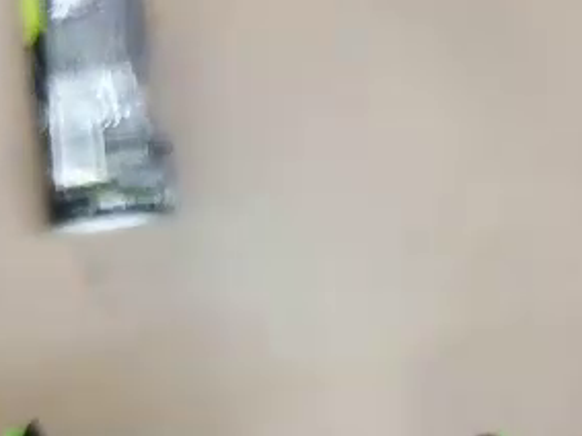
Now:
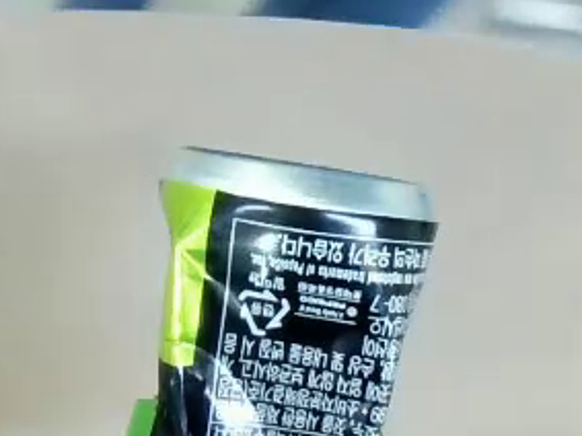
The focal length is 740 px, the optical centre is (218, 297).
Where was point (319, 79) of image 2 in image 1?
out of view
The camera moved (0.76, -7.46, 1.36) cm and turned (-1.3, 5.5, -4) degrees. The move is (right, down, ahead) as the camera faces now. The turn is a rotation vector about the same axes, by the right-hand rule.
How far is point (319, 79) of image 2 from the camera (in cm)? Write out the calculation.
Match in image 1: out of view, so can't triangulate
Depth ≈ 27.8 cm
